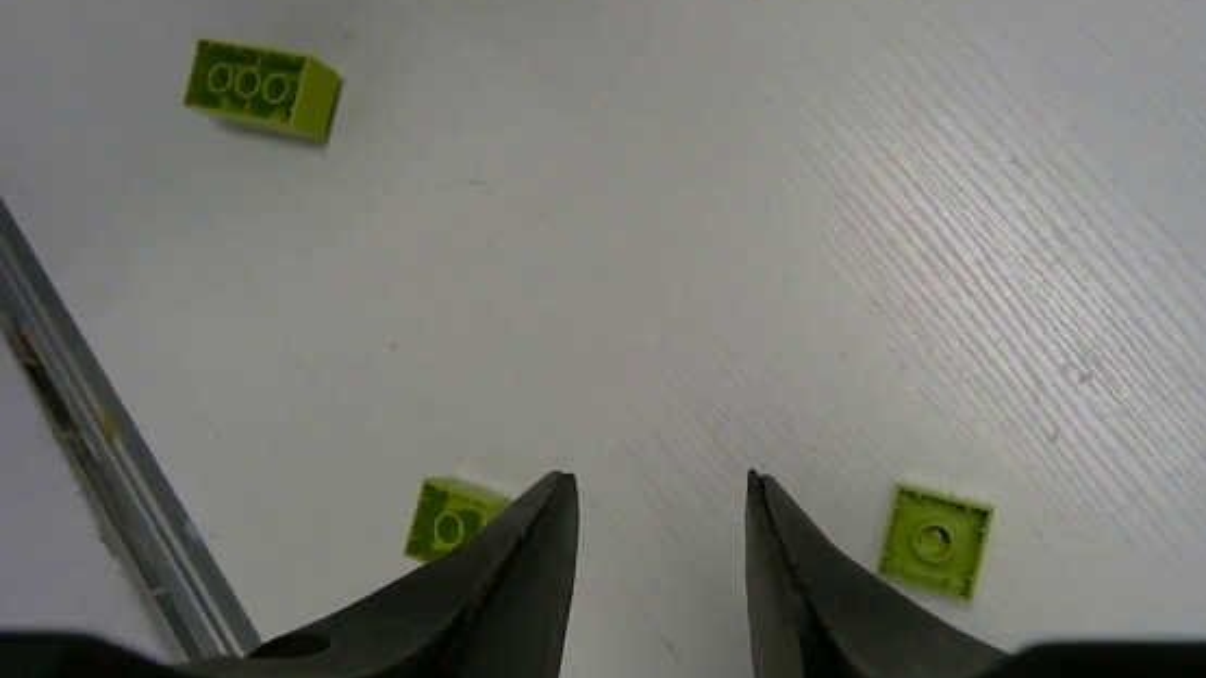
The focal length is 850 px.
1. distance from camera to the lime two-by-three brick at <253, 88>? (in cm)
38.0 cm
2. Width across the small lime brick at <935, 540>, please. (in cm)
3.2 cm
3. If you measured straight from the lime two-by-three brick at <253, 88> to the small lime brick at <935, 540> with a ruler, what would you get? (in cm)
35.0 cm
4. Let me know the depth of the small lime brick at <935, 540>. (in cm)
28.8 cm
